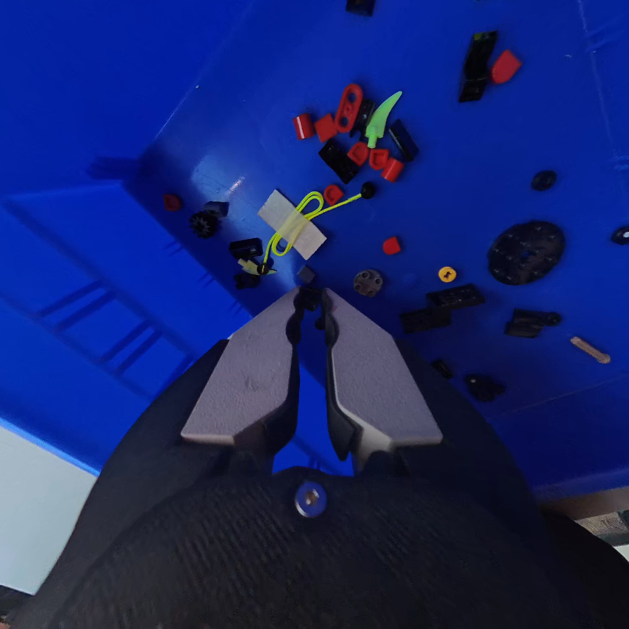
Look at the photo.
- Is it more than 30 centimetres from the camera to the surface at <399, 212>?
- no
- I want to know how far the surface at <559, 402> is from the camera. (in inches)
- about 6.9 inches
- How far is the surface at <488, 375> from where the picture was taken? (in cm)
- about 17.6 centimetres
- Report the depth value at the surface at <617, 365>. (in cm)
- about 16.0 centimetres
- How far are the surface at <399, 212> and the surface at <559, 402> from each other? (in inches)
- about 6.6 inches
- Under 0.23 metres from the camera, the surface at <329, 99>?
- yes
